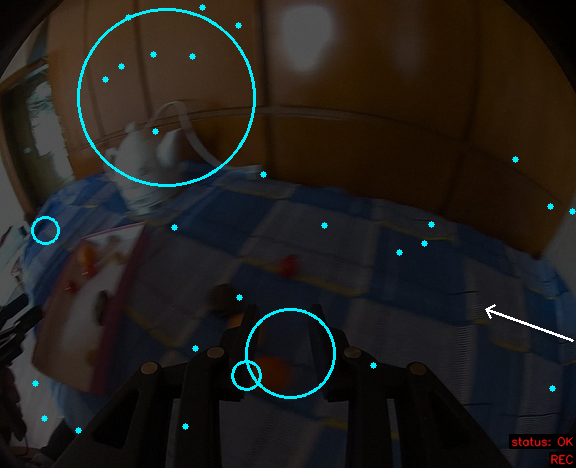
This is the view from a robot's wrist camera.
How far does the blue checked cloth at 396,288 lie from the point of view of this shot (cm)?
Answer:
It's 26.6 centimetres away.
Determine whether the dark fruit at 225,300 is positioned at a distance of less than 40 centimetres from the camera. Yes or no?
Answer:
Yes
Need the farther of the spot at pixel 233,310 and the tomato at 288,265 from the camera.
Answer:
The tomato at 288,265 is more distant.
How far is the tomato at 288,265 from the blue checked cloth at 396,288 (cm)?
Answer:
~14.9 centimetres
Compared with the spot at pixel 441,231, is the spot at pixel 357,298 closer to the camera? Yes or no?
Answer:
Yes
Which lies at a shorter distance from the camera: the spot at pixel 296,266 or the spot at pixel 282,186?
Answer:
The spot at pixel 296,266 is nearer the lens.
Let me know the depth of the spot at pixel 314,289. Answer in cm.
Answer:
27.5 centimetres from the camera.
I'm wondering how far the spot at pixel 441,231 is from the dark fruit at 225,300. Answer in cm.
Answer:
Around 37.2 centimetres, point to point.
